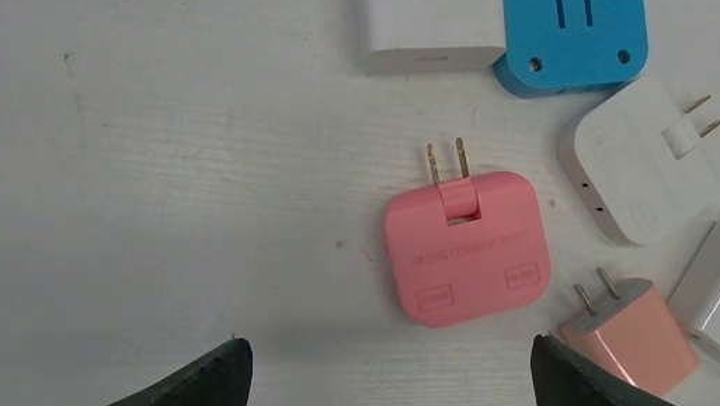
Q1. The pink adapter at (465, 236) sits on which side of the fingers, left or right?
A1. Right

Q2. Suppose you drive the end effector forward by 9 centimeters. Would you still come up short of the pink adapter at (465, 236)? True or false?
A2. False

